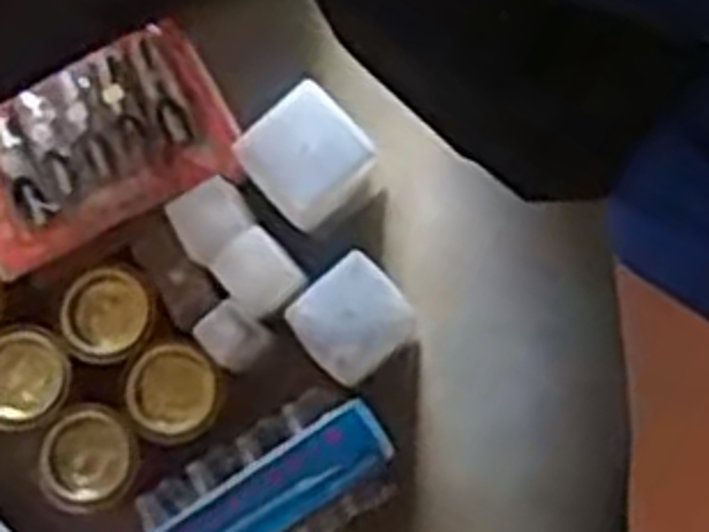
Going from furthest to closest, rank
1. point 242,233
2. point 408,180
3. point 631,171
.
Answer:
point 408,180 > point 242,233 > point 631,171

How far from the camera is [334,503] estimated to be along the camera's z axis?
2.527 feet

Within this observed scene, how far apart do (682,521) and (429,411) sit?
43.5 centimetres

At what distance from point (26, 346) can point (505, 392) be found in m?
0.268

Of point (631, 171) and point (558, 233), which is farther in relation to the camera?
point (558, 233)

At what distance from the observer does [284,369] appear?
2.617ft

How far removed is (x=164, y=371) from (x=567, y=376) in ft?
0.744

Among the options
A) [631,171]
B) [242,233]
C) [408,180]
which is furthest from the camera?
[408,180]

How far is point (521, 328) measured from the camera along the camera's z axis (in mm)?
820

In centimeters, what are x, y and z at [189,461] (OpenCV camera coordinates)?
(-8.8, 10.5, 78.9)

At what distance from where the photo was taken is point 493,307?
0.826 meters

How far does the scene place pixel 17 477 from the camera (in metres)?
0.830

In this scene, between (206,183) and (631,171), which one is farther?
(206,183)

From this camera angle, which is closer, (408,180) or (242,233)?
(242,233)

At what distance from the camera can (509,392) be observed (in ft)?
2.679

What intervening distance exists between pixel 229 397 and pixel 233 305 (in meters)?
0.055

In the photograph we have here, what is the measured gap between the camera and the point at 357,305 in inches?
30.45

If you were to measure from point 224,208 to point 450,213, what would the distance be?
145 mm

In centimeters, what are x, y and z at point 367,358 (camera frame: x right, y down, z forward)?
(0.7, 4.9, 77.6)

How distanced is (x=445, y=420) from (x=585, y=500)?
0.093 m

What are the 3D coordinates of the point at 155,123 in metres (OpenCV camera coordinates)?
(-0.109, -0.079, 0.784)

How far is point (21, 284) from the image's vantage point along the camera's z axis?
0.809 metres

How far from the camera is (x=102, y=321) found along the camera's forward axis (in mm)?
810
